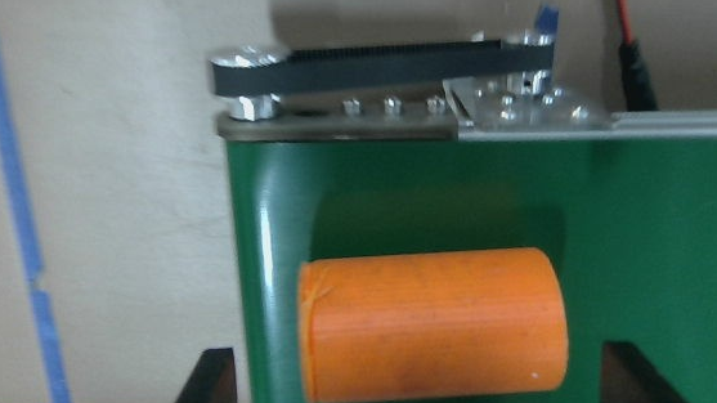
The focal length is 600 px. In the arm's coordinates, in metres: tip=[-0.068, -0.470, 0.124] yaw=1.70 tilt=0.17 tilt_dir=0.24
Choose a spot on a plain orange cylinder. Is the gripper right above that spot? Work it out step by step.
Plain orange cylinder: at (435, 321)
Where the gripper would land: (405, 303)
Error right in the picture ≈ 0.008 m
Error up in the picture ≈ -0.005 m
Picture right, in the arm's axes = (cos(yaw), sin(yaw)) = (cos(1.70), sin(1.70)) = (-0.129, 0.992)
Picture up, in the arm's axes = (-sin(yaw), cos(yaw)) = (-0.992, -0.129)
Move = error right × picture right + error up × picture up = 0.008 × (-0.129, 0.992) + (-0.005) × (-0.992, -0.129) = (0.004, 0.009) m
New position = tip + move = (-0.068, -0.470) + (0.004, 0.009) = (-0.064, -0.461) m
Length of the move = √(0.004² + 0.009²) = 0.010 m
Lined up (within 0.02 m)? 0.010 < 0.02, so yes
